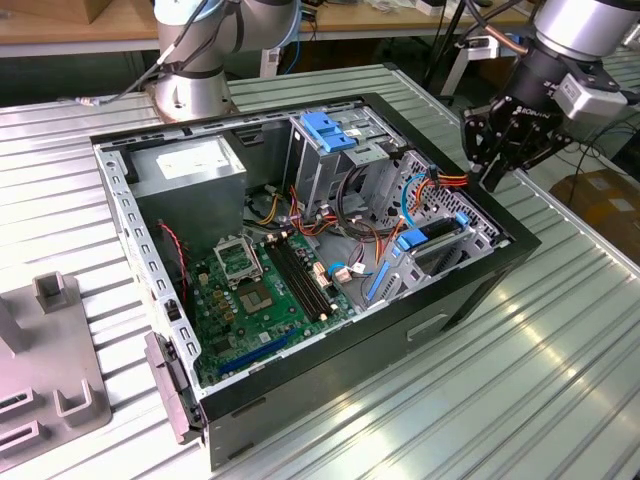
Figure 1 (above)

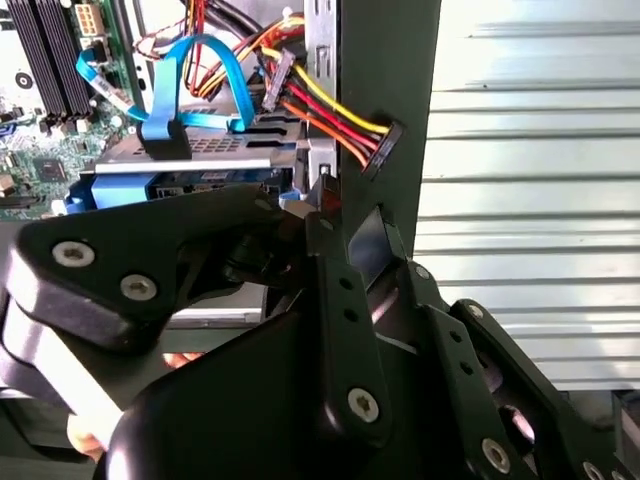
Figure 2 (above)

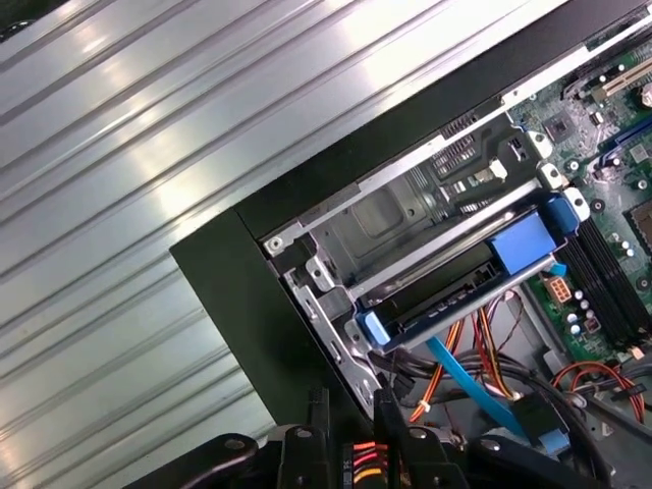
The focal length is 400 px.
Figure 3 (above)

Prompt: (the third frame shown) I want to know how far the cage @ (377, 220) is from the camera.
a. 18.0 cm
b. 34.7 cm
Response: b

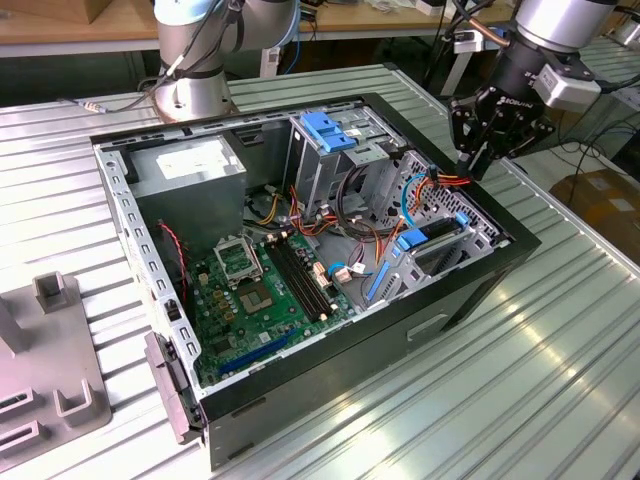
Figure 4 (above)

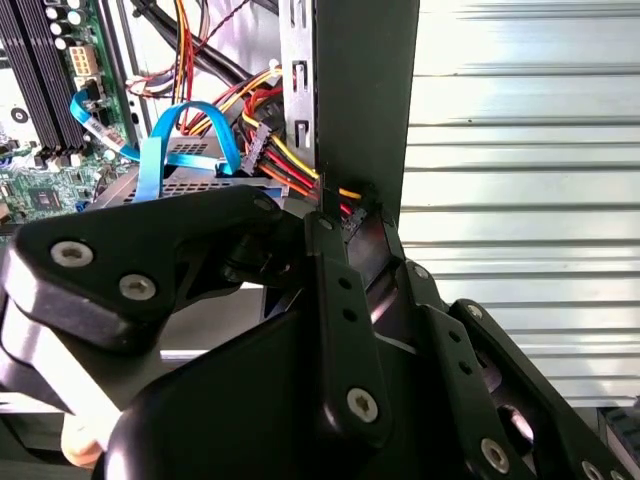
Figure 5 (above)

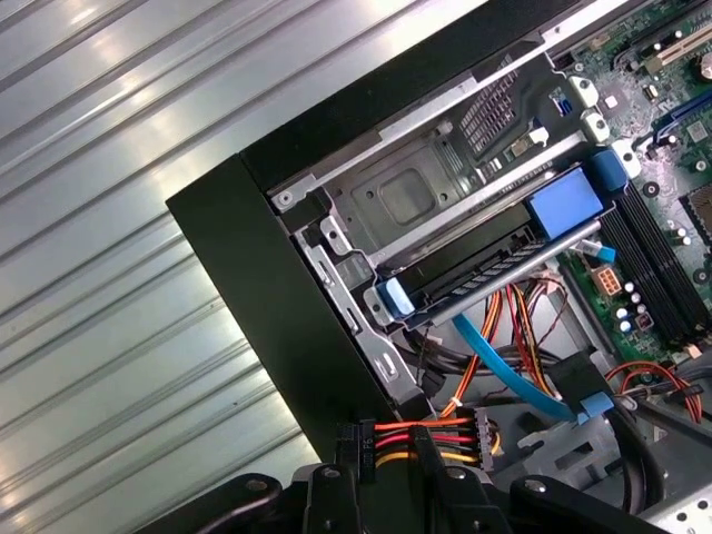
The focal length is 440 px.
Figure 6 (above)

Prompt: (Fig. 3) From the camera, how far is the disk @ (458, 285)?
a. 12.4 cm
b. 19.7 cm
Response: b

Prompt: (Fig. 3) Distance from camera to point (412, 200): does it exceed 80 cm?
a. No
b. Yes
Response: a

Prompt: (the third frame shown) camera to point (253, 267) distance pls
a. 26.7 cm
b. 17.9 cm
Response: b

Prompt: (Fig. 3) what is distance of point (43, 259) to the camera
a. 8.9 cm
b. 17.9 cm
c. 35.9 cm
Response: c

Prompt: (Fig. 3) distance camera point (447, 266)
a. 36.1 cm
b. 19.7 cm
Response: b

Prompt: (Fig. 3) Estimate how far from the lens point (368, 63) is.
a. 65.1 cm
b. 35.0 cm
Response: b

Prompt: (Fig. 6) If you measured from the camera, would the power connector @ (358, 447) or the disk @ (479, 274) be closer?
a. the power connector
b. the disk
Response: a

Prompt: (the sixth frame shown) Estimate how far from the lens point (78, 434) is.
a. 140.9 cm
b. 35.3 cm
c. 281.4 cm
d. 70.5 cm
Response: b

